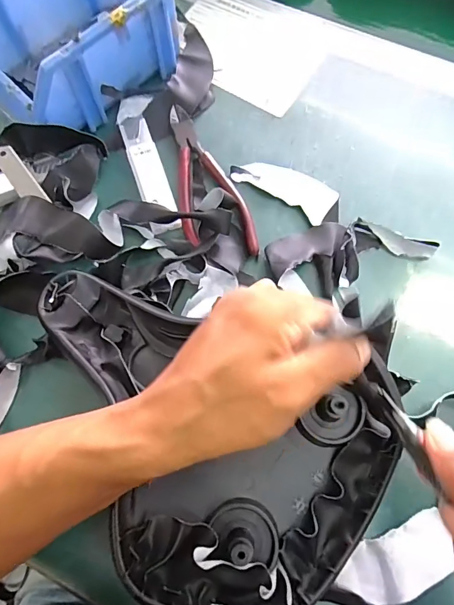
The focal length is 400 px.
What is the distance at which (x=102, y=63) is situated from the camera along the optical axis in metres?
0.337

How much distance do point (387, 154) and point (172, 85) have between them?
0.207m

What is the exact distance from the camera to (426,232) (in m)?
0.336

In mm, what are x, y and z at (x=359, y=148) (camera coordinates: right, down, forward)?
(121, -140, 368)

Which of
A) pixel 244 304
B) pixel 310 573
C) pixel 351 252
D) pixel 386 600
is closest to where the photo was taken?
pixel 244 304

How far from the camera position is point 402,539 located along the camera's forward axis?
0.263 meters

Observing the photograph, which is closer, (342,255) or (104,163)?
(342,255)

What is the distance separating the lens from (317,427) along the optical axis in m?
0.238

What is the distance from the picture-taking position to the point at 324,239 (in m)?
0.326

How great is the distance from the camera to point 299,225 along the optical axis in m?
0.337

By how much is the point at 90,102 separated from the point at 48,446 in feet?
0.958

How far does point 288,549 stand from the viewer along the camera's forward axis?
22.1 centimetres

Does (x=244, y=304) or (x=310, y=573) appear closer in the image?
(x=244, y=304)

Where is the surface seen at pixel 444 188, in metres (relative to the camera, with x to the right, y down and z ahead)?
(0.189, -0.099, 0.351)

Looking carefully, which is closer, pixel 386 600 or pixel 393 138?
pixel 386 600

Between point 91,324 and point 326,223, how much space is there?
201mm

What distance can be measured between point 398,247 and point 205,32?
0.293 metres

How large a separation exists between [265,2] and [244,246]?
296 millimetres

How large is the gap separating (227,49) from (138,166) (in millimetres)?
169

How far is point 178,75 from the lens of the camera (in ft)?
1.257

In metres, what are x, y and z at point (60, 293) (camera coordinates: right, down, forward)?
(-0.114, -0.006, 0.278)

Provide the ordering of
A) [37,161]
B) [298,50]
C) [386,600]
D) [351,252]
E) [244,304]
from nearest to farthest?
1. [244,304]
2. [386,600]
3. [351,252]
4. [37,161]
5. [298,50]

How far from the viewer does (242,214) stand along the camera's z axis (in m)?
0.334
